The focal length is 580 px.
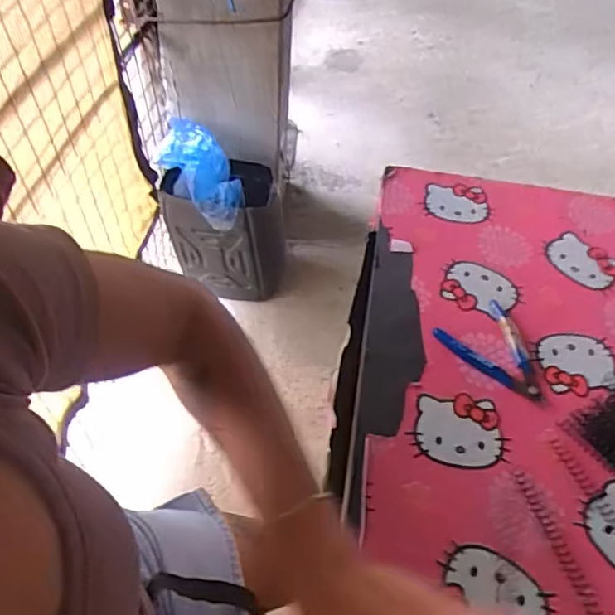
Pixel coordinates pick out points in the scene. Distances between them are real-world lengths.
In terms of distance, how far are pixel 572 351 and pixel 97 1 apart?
1099 millimetres

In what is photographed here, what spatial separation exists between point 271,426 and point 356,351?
0.181m

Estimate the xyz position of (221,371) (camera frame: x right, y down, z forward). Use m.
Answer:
(-0.064, 0.048, 0.431)

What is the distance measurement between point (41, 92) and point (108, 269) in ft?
2.556

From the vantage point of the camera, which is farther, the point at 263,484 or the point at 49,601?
the point at 263,484

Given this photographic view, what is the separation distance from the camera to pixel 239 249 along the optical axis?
158.4 centimetres

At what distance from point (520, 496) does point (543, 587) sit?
0.072m

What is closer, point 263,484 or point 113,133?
point 263,484

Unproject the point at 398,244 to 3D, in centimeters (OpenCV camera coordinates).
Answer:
(10.5, -7.2, 67.2)

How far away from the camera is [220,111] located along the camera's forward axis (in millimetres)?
1582

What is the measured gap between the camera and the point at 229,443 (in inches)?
17.08

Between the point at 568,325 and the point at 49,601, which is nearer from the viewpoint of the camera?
the point at 49,601

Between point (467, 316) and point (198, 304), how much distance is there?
31.2cm

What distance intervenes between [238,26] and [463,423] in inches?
45.68

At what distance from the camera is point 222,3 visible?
131.9 centimetres

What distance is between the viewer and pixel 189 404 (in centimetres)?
43.7

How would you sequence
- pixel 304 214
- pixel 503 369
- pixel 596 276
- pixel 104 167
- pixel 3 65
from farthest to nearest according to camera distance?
1. pixel 304 214
2. pixel 104 167
3. pixel 3 65
4. pixel 596 276
5. pixel 503 369

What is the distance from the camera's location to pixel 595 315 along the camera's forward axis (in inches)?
24.91

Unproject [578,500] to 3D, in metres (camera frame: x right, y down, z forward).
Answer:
(0.232, 0.165, 0.499)

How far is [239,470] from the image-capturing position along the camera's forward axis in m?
0.435

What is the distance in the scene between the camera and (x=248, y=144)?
5.347 feet

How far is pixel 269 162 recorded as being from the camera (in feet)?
5.419

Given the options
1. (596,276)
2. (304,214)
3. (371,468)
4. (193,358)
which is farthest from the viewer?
(304,214)
